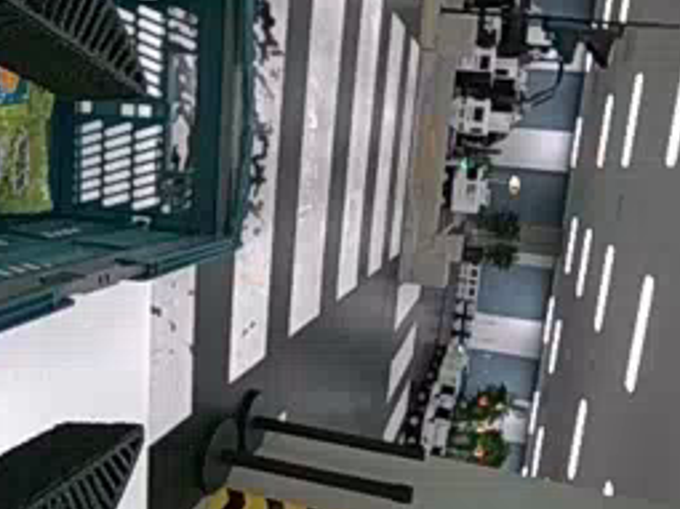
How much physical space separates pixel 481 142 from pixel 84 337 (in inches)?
392.83

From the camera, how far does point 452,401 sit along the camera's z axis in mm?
9999

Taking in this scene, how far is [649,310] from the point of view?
18.893 feet

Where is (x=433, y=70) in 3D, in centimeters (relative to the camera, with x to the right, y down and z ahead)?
(109.5, -215.1, 674.2)

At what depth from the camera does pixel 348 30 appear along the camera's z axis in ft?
11.755

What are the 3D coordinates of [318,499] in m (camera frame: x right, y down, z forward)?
(-0.094, 1.103, 2.581)

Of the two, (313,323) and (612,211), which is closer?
(313,323)

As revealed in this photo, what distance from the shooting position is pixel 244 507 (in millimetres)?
2535

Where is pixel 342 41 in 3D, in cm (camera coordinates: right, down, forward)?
(1.9, -130.2, 353.9)

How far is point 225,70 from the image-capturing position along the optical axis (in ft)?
1.396

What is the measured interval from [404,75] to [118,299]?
5.210 m

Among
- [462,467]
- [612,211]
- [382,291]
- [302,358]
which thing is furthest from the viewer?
[612,211]

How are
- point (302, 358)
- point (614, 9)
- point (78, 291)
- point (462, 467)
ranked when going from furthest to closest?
point (614, 9)
point (302, 358)
point (462, 467)
point (78, 291)

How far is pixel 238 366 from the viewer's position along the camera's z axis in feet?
8.941

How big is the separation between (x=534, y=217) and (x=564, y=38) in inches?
325.87

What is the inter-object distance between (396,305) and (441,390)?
13.127 ft

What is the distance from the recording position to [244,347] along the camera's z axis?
2.742m

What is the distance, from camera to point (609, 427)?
21.741 ft

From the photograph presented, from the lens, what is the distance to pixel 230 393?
2681mm

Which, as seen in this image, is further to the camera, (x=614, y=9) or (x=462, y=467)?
(x=614, y=9)

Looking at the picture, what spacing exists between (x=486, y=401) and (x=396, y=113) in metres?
6.925

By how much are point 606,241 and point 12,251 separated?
9.102 meters

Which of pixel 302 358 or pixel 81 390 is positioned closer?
pixel 81 390
